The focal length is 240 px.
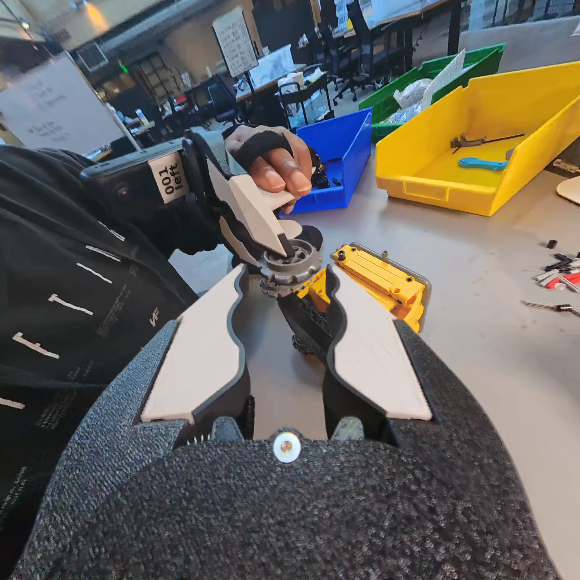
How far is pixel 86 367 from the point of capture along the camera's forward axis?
215mm

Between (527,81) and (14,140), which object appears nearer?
(527,81)

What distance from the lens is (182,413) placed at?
0.062 metres

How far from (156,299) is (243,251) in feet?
0.585

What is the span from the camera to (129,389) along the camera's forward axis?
0.220 ft

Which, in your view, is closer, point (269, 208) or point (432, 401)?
point (432, 401)

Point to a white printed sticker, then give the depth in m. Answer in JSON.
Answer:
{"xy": [169, 180], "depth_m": 0.221}

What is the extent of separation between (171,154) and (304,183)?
4.89 inches

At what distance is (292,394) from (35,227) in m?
0.309

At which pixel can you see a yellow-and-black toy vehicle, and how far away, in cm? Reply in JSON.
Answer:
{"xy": [376, 282], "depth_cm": 21.4}

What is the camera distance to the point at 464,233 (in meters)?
0.363

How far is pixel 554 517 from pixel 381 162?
0.488 meters

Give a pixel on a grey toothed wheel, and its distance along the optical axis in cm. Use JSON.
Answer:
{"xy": [292, 271], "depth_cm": 14.3}

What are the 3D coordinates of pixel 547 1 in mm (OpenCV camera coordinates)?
(3455, -3882, 3269)

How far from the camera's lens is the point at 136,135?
394.9 centimetres

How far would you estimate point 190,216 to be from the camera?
39.0cm

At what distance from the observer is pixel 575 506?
0.166 meters

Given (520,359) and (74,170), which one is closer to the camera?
(520,359)

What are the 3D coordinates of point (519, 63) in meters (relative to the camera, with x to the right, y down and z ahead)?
(2.429, -2.394, 2.576)

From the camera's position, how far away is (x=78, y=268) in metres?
0.240
